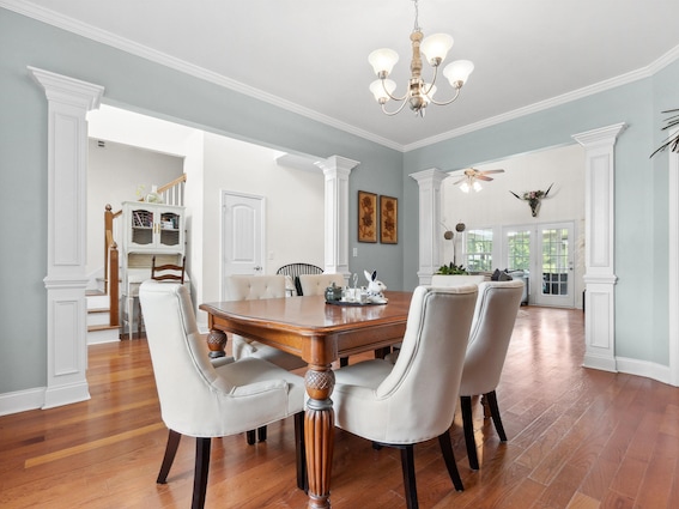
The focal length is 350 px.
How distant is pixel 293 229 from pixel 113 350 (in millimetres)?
3170

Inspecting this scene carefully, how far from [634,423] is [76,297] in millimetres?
3827

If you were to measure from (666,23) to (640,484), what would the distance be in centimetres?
301

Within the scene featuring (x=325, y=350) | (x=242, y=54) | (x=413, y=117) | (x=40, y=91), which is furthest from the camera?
(x=413, y=117)

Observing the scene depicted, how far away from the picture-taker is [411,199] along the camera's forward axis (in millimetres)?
5069

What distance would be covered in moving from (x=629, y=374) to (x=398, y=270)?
2722 millimetres

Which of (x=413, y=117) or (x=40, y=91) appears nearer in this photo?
(x=40, y=91)

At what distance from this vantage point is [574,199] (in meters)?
7.69

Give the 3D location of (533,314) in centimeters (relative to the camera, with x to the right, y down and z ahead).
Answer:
(380, 117, 687)

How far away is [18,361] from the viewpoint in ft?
7.80

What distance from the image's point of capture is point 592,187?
11.1ft

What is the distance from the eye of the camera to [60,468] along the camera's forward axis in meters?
1.70

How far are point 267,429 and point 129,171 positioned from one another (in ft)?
21.2

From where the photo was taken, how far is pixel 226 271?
5.32m

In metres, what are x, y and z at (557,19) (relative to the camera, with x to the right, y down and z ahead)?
(1.53, -1.64, 2.45)

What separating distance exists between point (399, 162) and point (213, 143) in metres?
2.74

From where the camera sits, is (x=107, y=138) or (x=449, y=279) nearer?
(x=449, y=279)

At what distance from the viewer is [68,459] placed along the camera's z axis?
1.78m

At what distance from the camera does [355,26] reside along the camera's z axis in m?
2.52

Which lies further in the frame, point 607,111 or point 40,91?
point 607,111

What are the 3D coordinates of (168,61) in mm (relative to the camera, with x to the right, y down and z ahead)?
(-1442, -1624, 2957)

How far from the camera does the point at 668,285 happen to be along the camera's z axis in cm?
294

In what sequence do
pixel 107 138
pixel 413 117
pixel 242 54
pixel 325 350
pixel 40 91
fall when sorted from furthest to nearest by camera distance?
pixel 107 138, pixel 413 117, pixel 242 54, pixel 40 91, pixel 325 350
